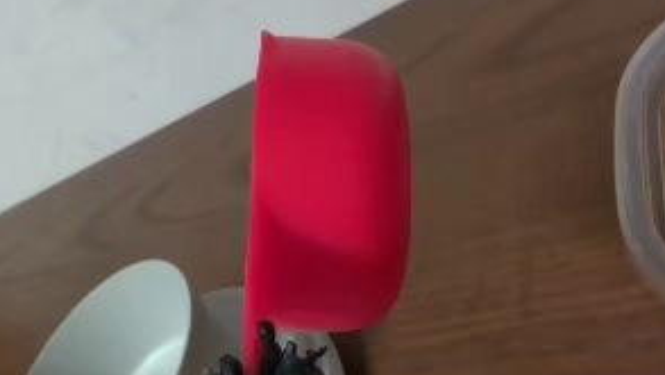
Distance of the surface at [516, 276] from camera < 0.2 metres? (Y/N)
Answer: N
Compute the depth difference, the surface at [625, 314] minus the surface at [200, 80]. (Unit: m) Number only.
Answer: -0.329
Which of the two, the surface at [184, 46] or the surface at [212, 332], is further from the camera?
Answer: surface at [184, 46]
